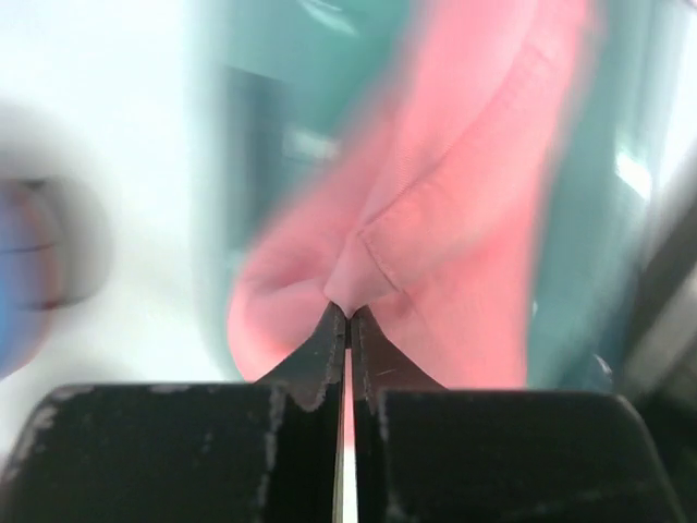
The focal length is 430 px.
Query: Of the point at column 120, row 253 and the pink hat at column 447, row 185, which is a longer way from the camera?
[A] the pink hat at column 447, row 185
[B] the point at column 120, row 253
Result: [B]
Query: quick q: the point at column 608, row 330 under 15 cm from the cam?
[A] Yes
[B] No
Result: [B]
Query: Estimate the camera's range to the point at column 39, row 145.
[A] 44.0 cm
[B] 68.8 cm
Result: [A]
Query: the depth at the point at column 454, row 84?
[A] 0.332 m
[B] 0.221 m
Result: [B]
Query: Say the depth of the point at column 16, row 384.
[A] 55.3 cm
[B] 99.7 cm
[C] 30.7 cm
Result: [A]
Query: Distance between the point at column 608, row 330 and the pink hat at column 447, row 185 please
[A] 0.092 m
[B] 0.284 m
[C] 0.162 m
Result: [C]
